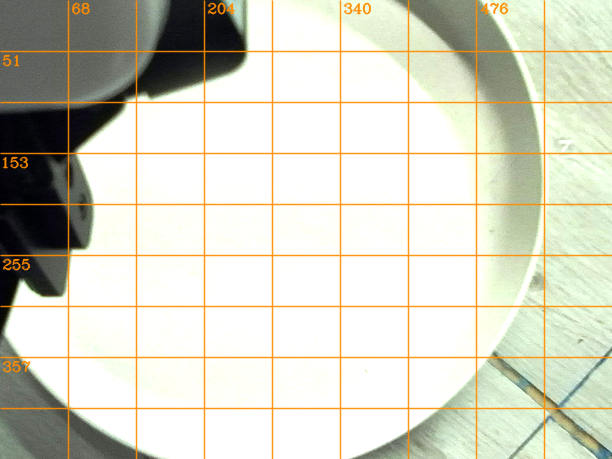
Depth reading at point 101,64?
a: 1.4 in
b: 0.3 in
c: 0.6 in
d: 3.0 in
d
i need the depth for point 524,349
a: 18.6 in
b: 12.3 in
b
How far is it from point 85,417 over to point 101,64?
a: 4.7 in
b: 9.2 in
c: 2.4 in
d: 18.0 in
b
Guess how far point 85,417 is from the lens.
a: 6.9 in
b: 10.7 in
b
